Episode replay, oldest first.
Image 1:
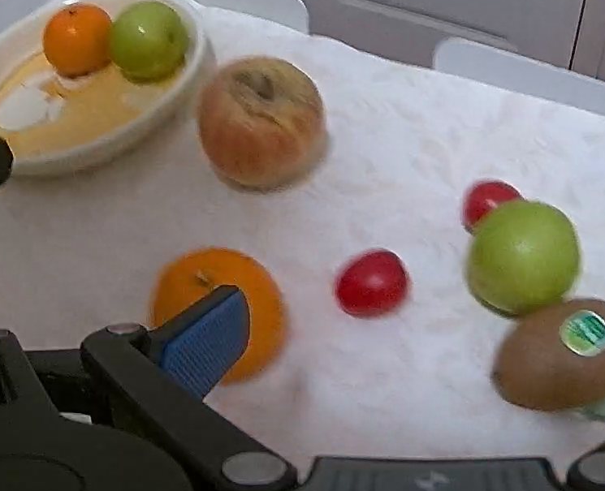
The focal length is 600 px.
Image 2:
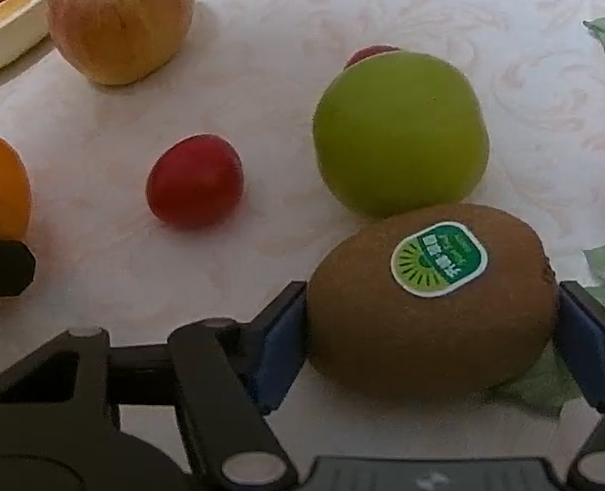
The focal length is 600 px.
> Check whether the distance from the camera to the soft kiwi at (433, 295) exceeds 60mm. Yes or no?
yes
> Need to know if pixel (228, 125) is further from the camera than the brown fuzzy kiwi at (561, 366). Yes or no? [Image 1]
yes
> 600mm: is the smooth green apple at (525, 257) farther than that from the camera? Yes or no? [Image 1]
no
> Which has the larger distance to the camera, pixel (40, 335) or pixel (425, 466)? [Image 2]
Pixel (40, 335) sits farther back.
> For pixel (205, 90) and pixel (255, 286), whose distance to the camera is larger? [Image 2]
Pixel (205, 90) is deeper.
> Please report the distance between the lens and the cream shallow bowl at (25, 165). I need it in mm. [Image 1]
Looks like 340mm.
